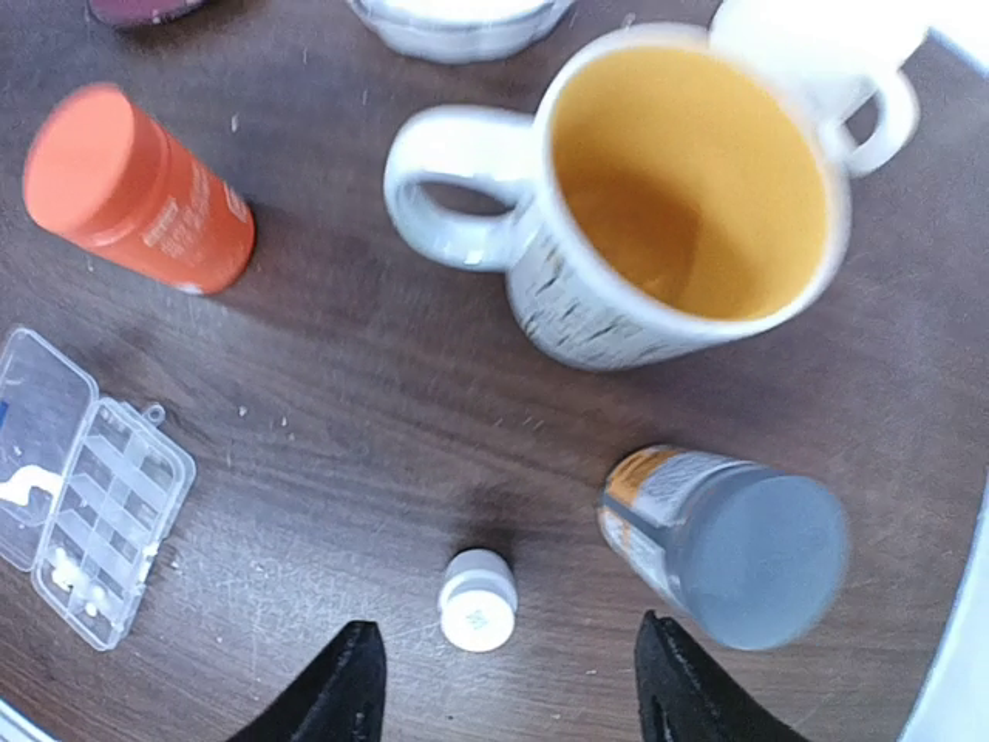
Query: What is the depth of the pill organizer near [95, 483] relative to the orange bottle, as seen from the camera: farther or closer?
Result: farther
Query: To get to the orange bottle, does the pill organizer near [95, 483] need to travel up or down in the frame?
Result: up
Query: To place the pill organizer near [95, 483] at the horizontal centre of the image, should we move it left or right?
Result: right
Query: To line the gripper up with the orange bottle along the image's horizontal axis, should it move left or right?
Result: left
